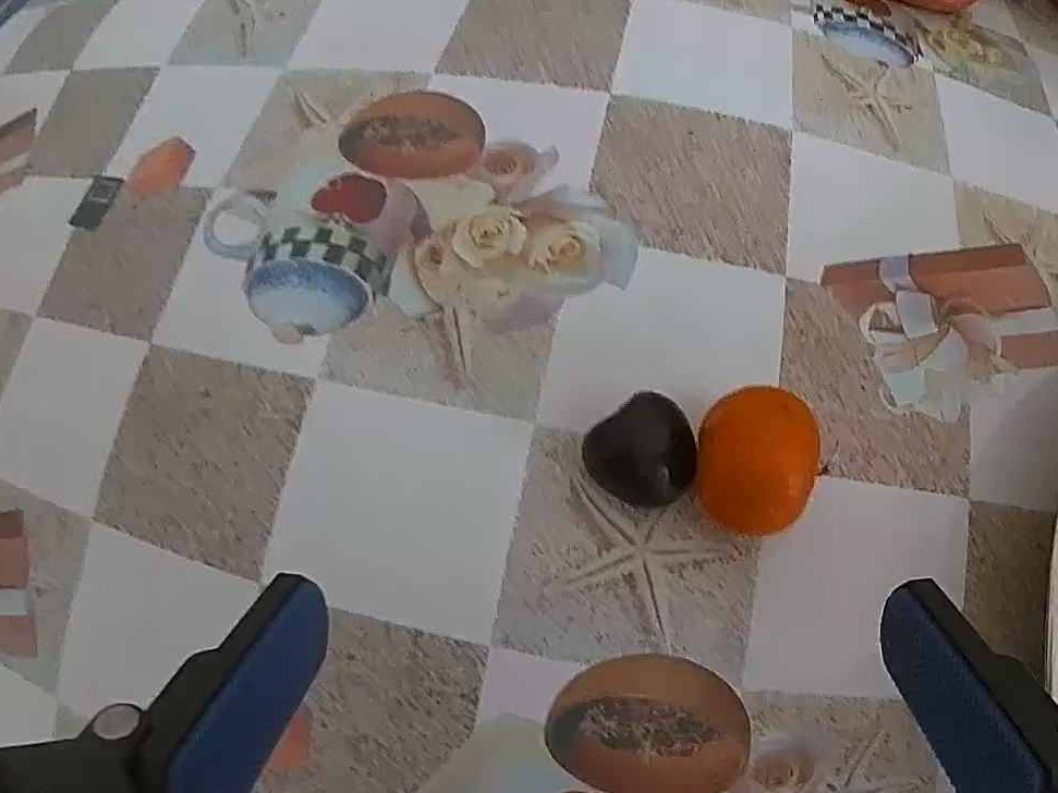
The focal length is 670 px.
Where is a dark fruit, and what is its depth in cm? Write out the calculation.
Pixel: (639, 454)
Edges: (604, 487), (688, 421)
Apparent size = √((688 - 604)² + (487 - 421)²) = 107 px
Physical size ≈ 2.6 cm
Depth = focal length · physical size / apparent size = 670 · 2.6 / 107 = 16.3 cm
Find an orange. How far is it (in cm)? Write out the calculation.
Pixel: (759, 450)
Edges: (753, 535), (763, 386)
Apparent size = √((763 - 753)² + (535 - 386)²) = 149 px
Physical size ≈ 3.6 cm
Depth = focal length · physical size / apparent size = 670 · 3.6 / 149 = 16.2 cm
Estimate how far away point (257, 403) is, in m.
0.179
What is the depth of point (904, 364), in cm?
19.3
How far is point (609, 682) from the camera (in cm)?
15.8
